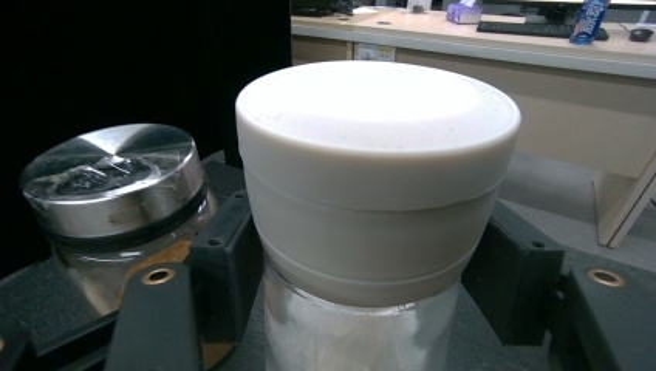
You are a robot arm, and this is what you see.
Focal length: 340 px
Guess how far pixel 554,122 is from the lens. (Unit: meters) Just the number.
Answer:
1.27
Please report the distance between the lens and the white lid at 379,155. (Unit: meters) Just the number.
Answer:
0.05
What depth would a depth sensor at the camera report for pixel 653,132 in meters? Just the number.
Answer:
1.13
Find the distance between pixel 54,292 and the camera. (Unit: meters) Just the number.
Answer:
0.45
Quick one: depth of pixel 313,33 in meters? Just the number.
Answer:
1.65
